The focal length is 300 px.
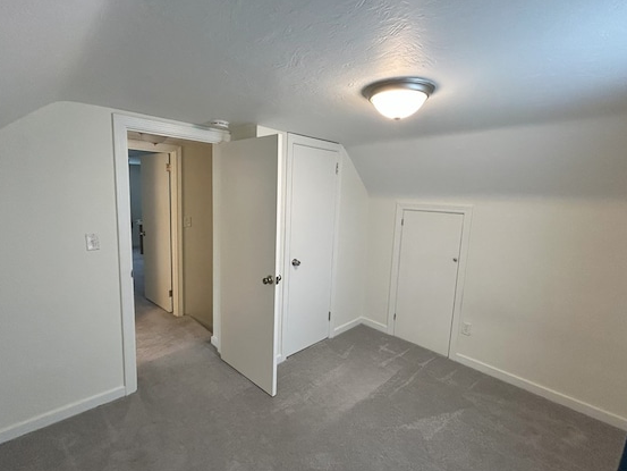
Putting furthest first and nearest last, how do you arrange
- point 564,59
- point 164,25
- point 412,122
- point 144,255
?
1. point 144,255
2. point 412,122
3. point 564,59
4. point 164,25

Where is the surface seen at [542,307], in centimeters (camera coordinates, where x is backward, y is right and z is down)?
(-240, 181, 56)

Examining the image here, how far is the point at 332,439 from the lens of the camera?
6.25ft

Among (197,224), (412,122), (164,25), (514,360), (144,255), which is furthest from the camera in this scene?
(144,255)

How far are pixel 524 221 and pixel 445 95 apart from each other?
1.48 metres

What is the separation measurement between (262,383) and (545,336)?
2257 millimetres

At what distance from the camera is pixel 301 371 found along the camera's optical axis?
103 inches

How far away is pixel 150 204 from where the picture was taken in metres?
3.86

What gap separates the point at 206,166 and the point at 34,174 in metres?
1.55

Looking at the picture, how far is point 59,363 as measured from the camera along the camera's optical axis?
1935 millimetres

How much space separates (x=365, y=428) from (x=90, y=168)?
8.17 feet

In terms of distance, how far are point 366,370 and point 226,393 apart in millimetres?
1200

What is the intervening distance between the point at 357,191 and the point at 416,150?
0.83 m

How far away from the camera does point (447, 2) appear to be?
839mm

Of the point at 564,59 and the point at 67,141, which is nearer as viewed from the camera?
the point at 564,59

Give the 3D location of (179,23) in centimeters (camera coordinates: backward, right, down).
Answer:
(-94, -43, -68)

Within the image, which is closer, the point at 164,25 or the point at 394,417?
the point at 164,25

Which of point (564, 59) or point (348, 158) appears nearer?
point (564, 59)

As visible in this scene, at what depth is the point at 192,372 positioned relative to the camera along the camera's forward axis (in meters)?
2.53

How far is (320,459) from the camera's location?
1.76 meters

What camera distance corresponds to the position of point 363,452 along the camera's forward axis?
1.82 metres

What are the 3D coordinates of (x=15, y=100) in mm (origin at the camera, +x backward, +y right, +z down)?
(-1313, -1338, -607)

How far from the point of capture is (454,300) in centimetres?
289
